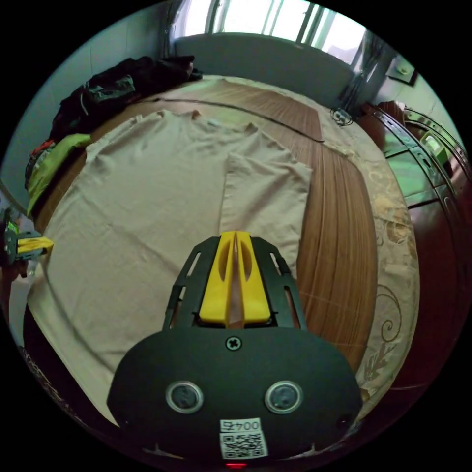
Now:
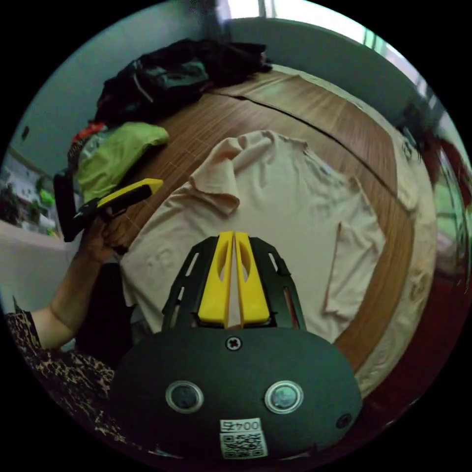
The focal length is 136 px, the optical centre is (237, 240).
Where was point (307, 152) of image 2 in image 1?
[197, 118]
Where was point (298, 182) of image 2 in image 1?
[179, 137]
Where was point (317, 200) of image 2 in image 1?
[198, 144]
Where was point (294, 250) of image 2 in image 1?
[162, 189]
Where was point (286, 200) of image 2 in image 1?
[162, 152]
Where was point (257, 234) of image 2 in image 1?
[126, 184]
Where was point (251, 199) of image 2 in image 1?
[130, 160]
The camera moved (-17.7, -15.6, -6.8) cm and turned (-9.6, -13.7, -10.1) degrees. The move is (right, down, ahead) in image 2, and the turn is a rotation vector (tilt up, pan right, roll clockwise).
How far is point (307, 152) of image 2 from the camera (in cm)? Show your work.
Match in image 1: (197, 118)
Lens distortion: too large to triangulate
Depth by eye: about 30.4 cm
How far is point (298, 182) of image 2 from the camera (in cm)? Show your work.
Match in image 1: (179, 137)
Lens distortion: too large to triangulate
Depth by eye: about 29.4 cm
